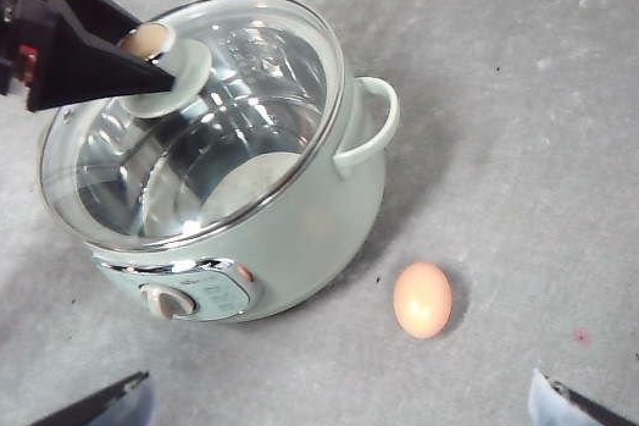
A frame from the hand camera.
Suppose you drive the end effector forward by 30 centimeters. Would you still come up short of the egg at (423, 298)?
No
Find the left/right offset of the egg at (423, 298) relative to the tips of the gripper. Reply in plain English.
The left/right displacement of the egg at (423, 298) relative to the tool tip is 5.0 centimeters to the right.
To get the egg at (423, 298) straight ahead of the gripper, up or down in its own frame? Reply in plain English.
To aim directly at the egg at (423, 298), the end effector must shift, in its own frame, down.
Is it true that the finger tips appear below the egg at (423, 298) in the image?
Yes.
